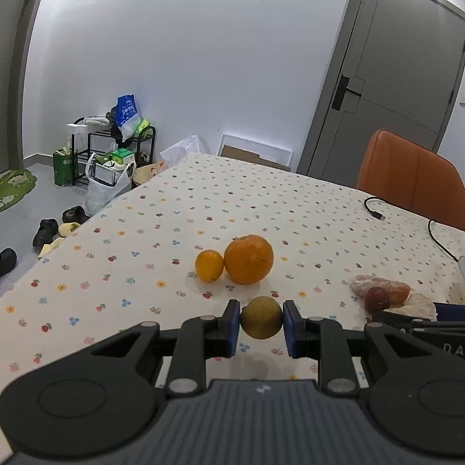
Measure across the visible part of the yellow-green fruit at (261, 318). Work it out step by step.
True size: about 2.3 cm
Edge pixels: (247, 333), (277, 303)
Apparent size = sqrt((277 - 247)^2 + (333 - 303)^2) = 42 px
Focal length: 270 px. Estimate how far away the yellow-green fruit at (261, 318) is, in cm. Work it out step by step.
Distance = focal length * true size / apparent size = 270 * 2.3 / 42 = 14.8 cm
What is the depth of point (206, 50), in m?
1.355
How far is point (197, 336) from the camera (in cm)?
8.7
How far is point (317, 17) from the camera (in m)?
1.194
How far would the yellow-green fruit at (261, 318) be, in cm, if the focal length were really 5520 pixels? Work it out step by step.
Distance = focal length * true size / apparent size = 5520 * 2.3 / 42 = 302.3 cm
